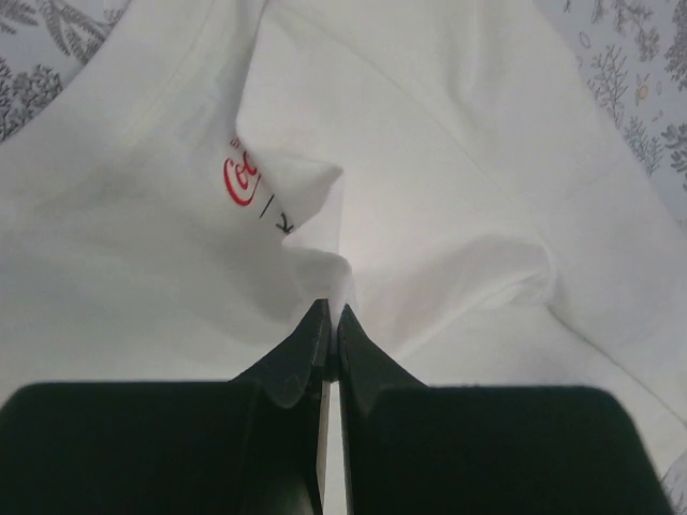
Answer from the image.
Compared with the red neck label at (242, 180), is the surface at (446, 209) closer to the camera? no
Along the viewing direction, how far away is the surface at (35, 355), in mm? 181
Kindly provide the distance between the red neck label at (242, 180) and the surface at (617, 200). Answer in mm. 255
Need the camera-distance difference: the surface at (494, 34) minus the surface at (326, 239). Answer in mm. 33
